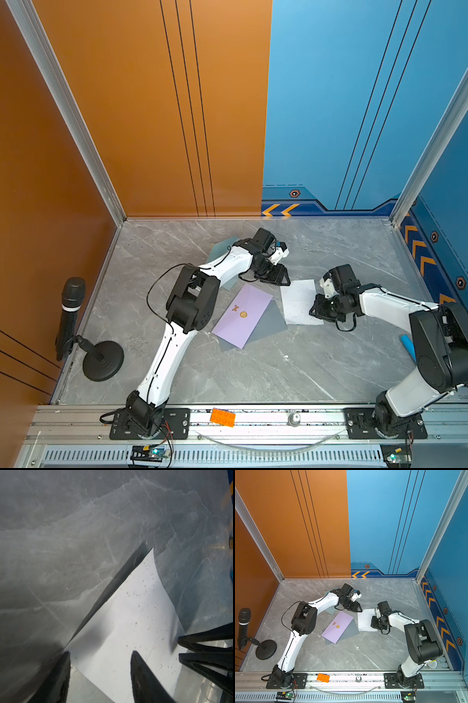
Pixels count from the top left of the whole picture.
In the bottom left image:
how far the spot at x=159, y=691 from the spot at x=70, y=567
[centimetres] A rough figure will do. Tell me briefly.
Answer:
The distance separating the spot at x=159, y=691 and the spot at x=70, y=567 is roughly 9 centimetres.
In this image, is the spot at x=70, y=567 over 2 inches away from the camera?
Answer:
yep
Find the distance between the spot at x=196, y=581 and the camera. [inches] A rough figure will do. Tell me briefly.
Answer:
The spot at x=196, y=581 sits 9 inches from the camera.
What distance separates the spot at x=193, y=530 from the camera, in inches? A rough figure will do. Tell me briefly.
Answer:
The camera sees the spot at x=193, y=530 at a depth of 9 inches.
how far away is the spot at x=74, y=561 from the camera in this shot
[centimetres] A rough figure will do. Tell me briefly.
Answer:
From where the picture was taken, the spot at x=74, y=561 is about 10 centimetres away.
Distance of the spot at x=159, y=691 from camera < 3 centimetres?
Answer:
nope
